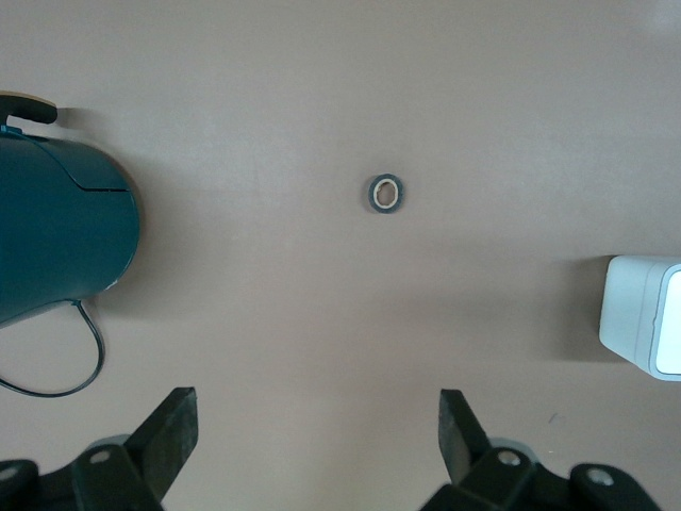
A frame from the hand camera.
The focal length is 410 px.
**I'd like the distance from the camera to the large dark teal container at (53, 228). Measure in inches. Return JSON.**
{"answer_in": 16.9}

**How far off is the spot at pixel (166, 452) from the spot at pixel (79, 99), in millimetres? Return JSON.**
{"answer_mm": 629}

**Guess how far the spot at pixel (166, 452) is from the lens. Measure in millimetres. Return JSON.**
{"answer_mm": 128}

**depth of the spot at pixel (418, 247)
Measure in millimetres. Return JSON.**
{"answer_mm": 610}

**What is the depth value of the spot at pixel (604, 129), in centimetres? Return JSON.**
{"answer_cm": 58.5}

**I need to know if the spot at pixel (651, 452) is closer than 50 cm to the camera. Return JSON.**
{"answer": false}

